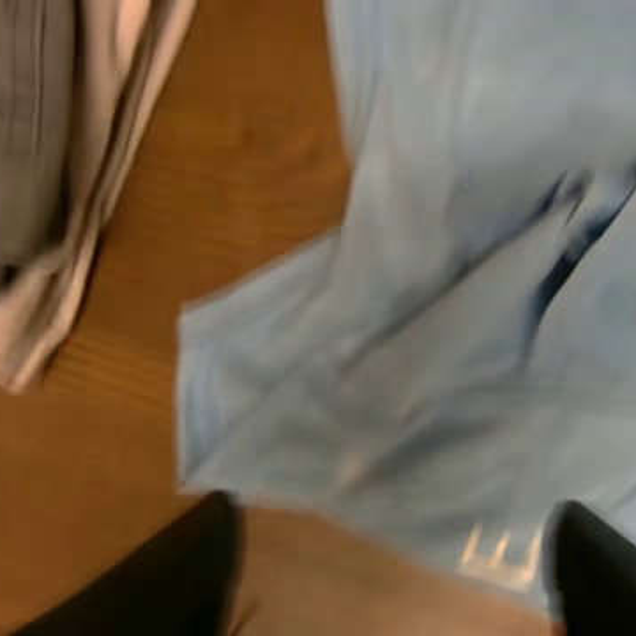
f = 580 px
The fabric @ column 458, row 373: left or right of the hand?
In this image, the fabric @ column 458, row 373 sits on the gripper's right.
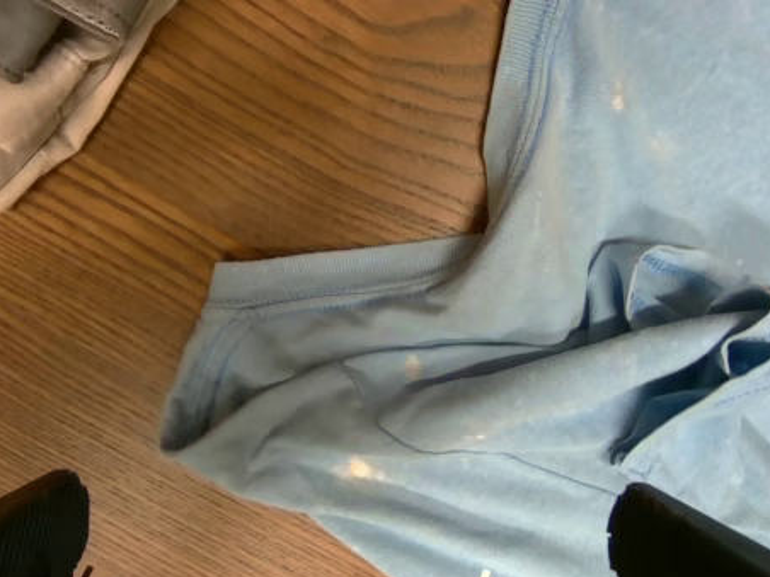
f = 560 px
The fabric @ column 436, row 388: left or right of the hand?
In this image, the fabric @ column 436, row 388 sits on the gripper's right.
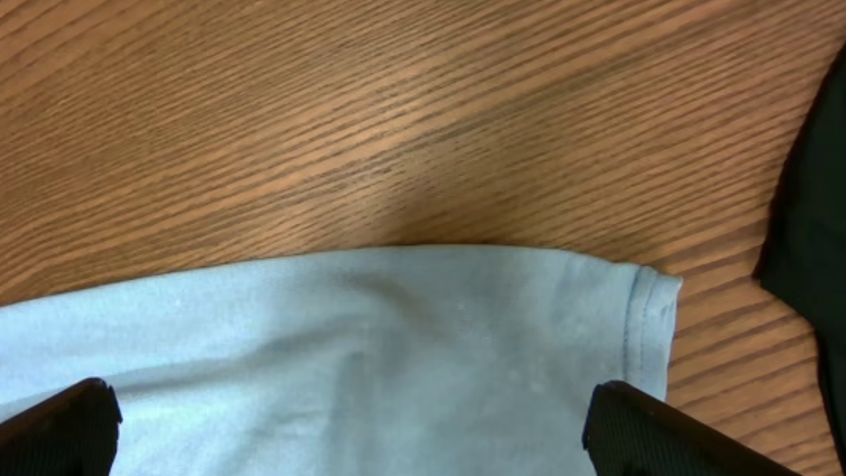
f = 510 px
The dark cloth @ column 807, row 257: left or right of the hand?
In this image, the dark cloth @ column 807, row 257 sits on the gripper's right.
